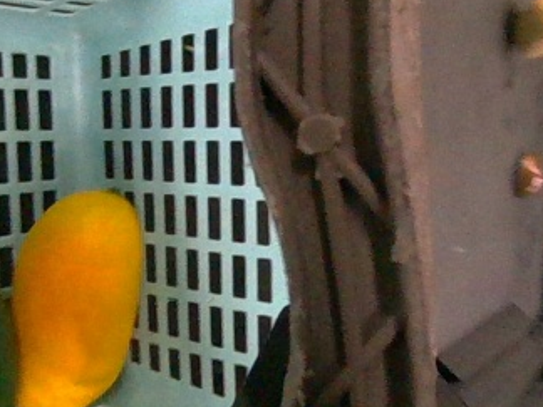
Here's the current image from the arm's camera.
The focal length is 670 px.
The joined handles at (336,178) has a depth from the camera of 2.8 inches.
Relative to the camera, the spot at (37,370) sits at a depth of 12.6 inches.
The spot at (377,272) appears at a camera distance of 2.8 inches.
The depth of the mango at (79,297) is 12.7 inches.
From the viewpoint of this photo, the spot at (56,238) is 12.6 inches away.
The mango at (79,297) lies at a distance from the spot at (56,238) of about 1.2 inches.
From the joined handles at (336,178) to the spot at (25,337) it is 11.3 inches.
